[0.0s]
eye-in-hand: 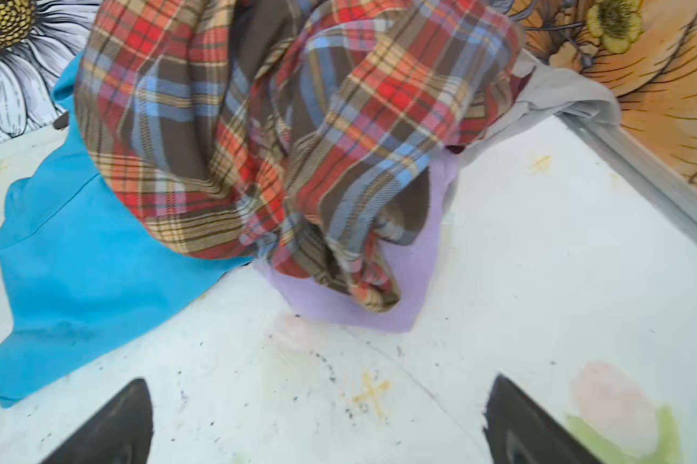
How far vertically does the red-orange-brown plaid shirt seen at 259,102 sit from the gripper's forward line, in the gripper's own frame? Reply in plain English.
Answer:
It's 1.3 inches up.
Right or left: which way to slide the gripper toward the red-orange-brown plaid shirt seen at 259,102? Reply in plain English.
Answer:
I'd say left.
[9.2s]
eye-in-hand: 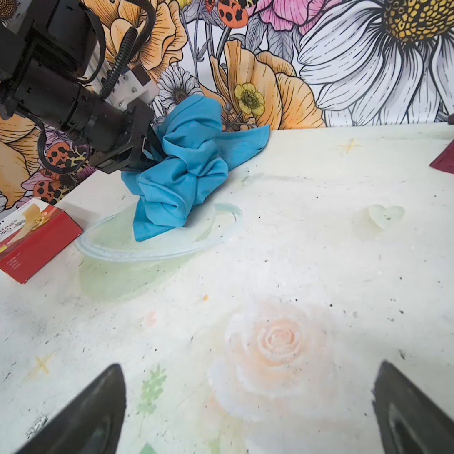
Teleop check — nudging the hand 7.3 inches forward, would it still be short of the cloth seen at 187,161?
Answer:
Yes.
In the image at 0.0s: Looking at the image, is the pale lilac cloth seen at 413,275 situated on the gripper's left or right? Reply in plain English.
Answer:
That's right.
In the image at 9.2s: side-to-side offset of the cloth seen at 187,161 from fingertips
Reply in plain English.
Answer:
Roughly 3.1 inches to the left for the cloth seen at 187,161.
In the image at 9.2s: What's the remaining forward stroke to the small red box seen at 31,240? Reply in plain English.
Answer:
I'd say 10.9 inches.
